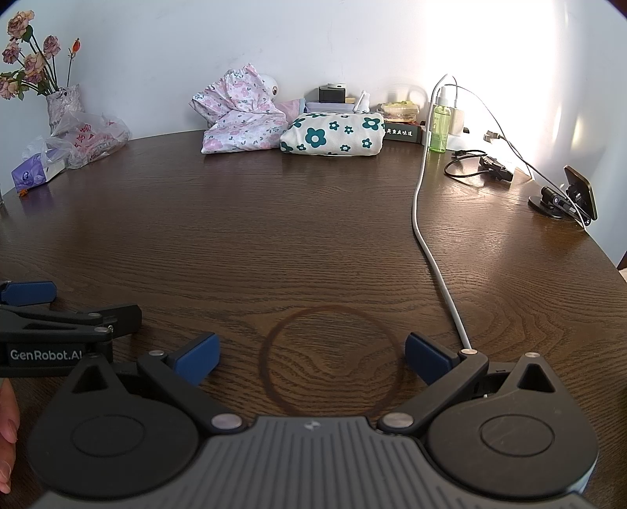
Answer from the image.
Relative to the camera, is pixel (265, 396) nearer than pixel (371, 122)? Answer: Yes
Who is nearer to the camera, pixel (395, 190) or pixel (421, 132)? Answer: Pixel (395, 190)
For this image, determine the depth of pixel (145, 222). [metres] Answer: 0.288 metres
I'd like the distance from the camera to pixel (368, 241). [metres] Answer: 0.250 metres
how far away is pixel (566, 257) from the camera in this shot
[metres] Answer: 0.234 metres
